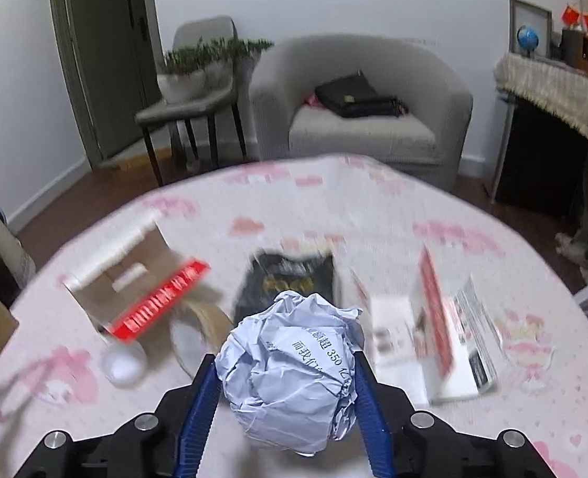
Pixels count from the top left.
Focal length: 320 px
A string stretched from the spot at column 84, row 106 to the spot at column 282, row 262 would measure 2471 millimeters.
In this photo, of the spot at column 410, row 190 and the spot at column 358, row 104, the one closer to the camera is the spot at column 410, row 190.
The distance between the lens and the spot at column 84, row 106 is 1865 millimeters.
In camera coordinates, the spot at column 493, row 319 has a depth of 180 millimeters.
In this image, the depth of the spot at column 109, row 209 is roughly 1485 millimeters.
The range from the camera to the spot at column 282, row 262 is 207 millimeters.
